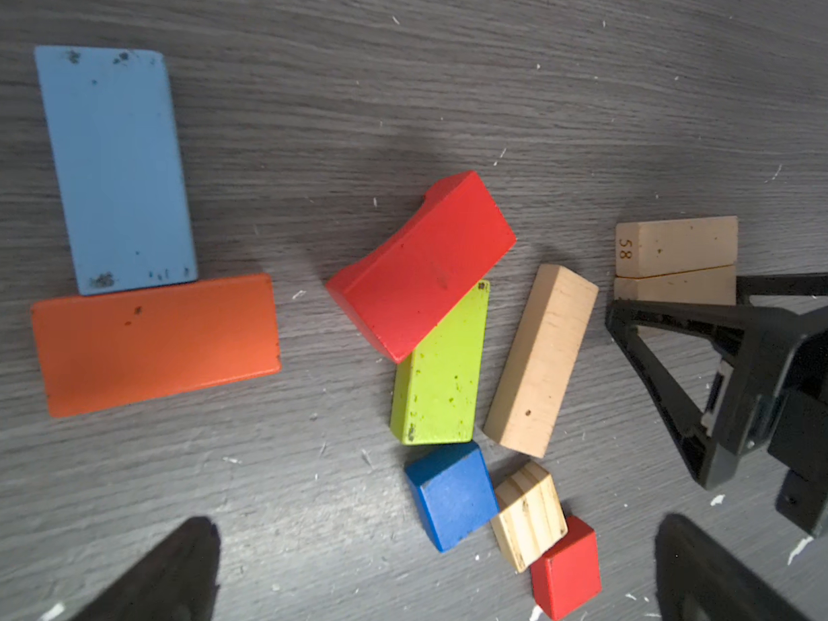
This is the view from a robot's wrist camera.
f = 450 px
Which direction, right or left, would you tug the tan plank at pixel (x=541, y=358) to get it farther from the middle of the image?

right

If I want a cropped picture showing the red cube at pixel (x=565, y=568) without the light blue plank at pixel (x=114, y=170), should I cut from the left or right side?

left

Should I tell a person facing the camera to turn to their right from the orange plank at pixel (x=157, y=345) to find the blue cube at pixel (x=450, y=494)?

no

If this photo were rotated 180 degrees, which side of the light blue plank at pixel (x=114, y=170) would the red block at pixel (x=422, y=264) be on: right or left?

left

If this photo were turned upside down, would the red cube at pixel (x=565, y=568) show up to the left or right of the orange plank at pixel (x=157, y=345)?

left

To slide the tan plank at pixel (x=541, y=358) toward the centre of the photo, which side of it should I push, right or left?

right

